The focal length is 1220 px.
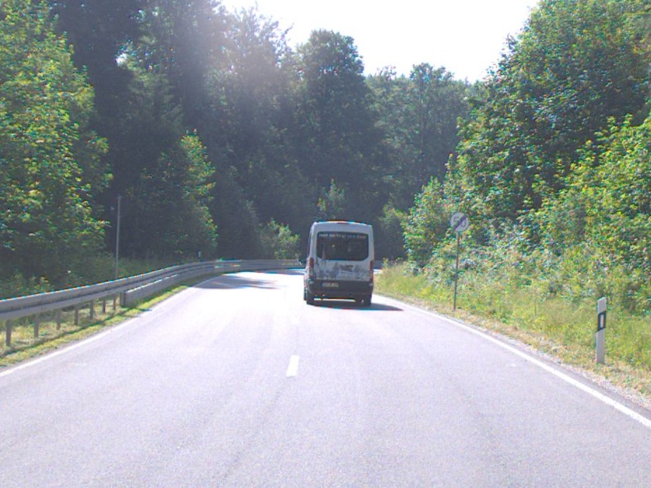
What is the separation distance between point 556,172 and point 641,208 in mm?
19677

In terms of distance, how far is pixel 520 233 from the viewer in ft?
138

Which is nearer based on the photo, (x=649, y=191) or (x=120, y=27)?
(x=649, y=191)

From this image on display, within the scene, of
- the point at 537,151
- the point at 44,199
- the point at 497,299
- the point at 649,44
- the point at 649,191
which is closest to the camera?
the point at 649,191

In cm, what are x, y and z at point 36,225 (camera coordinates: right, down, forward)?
(-878, -54, 3855)

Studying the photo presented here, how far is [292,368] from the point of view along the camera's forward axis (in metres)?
16.8

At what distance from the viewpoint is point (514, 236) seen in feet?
142

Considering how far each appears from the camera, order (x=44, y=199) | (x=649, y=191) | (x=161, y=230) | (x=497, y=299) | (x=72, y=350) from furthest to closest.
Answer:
(x=161, y=230) > (x=44, y=199) > (x=497, y=299) > (x=649, y=191) > (x=72, y=350)

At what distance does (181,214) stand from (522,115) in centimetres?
3450

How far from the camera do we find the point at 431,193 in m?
65.2

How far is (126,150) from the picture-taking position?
3055 inches

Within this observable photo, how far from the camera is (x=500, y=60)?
2020 inches

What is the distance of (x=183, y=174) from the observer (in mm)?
79519

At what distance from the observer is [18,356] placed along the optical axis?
60.0 feet

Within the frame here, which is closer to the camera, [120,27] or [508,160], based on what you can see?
[508,160]

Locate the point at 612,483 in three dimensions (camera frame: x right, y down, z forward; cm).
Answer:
(196, 157, 818)

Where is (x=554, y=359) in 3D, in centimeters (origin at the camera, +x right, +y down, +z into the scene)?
(350, 169, 1844)

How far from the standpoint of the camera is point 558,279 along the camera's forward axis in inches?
1265

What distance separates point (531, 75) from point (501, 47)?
19.7 feet

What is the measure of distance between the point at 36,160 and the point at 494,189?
58.5 ft

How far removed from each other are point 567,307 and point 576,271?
2774 mm

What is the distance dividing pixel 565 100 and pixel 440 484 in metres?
40.2
